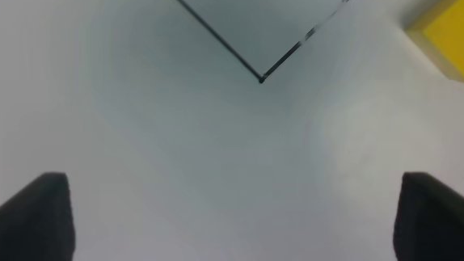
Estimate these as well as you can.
Please report the left/right offset of the small matte yellow cube at x=445, y=32 from the gripper. Use inches.
Right 4.7 inches
From this vantage point, how far off is the small matte yellow cube at x=445, y=32? Use inches.
10.8 inches
